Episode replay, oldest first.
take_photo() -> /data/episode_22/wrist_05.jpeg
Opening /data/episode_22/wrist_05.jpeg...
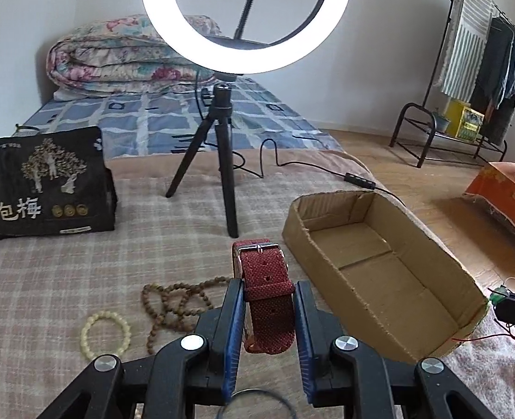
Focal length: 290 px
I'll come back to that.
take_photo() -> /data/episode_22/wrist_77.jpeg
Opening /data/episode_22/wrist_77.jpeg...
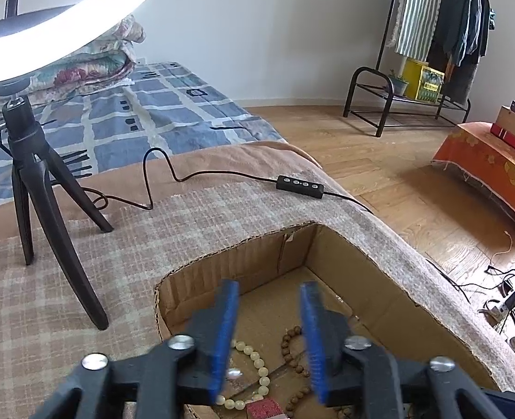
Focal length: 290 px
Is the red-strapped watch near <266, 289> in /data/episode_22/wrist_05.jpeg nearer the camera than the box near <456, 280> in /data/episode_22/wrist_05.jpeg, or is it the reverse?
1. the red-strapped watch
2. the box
1

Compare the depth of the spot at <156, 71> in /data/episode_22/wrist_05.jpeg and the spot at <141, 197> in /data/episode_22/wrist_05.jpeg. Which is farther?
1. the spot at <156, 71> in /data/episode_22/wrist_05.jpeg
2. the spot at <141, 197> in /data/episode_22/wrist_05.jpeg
1

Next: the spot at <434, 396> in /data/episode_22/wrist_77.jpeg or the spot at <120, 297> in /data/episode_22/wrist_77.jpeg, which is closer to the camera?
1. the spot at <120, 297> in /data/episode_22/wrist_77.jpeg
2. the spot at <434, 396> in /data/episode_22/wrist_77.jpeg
2

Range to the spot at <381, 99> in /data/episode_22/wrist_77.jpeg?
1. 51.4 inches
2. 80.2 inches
2

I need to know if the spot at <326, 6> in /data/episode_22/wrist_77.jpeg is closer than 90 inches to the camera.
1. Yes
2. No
1

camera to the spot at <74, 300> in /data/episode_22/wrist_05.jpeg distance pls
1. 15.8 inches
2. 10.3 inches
2

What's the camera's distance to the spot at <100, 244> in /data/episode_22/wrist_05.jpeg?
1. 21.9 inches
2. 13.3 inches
2

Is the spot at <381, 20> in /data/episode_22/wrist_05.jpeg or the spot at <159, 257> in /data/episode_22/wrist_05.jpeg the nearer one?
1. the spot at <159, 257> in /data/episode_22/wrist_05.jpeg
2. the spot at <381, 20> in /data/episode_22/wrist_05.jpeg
1

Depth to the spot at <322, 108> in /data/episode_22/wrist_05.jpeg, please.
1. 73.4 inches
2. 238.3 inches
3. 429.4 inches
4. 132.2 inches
1

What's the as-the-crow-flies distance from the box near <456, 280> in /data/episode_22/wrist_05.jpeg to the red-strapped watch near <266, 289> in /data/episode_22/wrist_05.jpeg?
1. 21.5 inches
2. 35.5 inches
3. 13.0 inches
3

